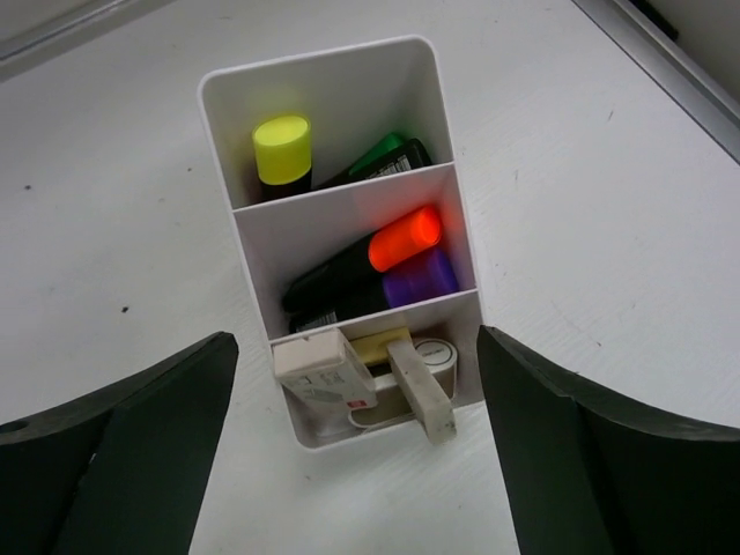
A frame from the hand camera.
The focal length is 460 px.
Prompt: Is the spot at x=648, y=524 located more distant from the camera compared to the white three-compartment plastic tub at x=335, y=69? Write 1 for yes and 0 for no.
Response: 0

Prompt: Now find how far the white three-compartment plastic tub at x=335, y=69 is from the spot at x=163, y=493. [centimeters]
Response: Just about 16.2 cm.

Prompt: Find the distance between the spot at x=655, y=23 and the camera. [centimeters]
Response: The spot at x=655, y=23 sits about 38.2 cm away.

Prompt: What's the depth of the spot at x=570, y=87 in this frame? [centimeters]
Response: I'd say 34.1 cm.

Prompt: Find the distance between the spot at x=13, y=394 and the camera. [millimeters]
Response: That's 264 mm.

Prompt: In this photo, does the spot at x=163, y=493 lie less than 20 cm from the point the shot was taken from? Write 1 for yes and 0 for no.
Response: 1

